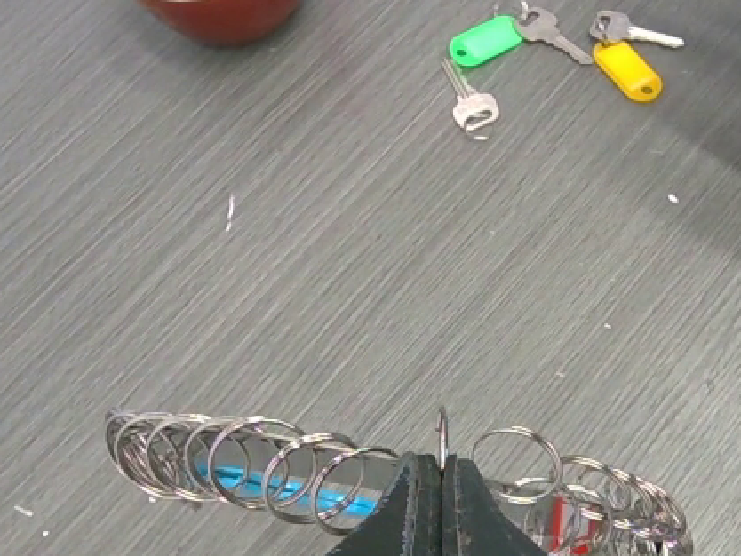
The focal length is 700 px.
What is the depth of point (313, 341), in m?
0.358
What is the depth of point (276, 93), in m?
0.407
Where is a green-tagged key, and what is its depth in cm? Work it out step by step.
Position in the image: (494, 38)
Opposite edges: (453, 58), (515, 27)
Span in the image = √((515 - 453)² + (58 - 27)²) = 69 px
Physical span ≈ 4.1 cm
Distance = focal length × physical span / span in the image = 700 × 4.1 / 69 = 41.6 cm
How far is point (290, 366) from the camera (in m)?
0.355
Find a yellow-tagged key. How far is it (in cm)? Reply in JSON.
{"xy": [621, 61], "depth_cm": 38.9}
